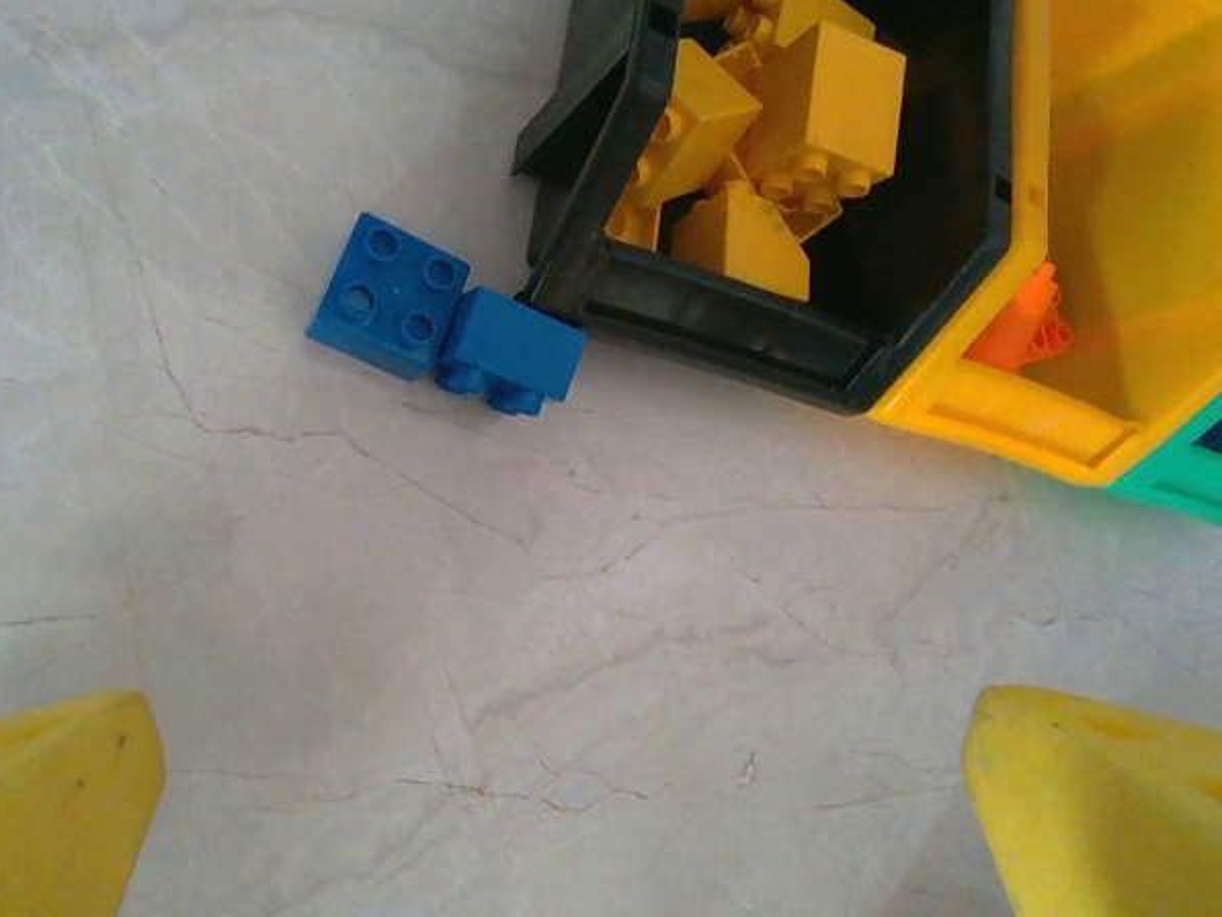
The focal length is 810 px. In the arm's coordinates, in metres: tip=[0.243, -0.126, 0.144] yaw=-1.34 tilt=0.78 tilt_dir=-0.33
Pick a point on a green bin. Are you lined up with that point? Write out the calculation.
Green bin: at (1182, 476)
Where the gripper would land if it went straight down: (326, 648)
Error right in the picture ≈ 0.314 m
Error up in the picture ≈ 0.052 m
Picture right, in the arm's axes = (cos(yaw), sin(yaw)) = (cos(-1.34), sin(-1.34)) = (0.229, -0.973)
Picture up, in the arm's axes = (-sin(yaw), cos(yaw)) = (0.973, 0.229)
Move = error right × picture right + error up × picture up = 0.314 × (0.229, -0.973) + 0.052 × (0.973, 0.229) = (0.123, -0.294) m
Goal = tip + move = (0.243, -0.126) + (0.123, -0.294) = (0.366, -0.420) m
Distance to move = √(0.123² + (-0.294)²) = 0.319 m
Lined up (within 0.02 m)? 0.319 ≥ 0.02, so no
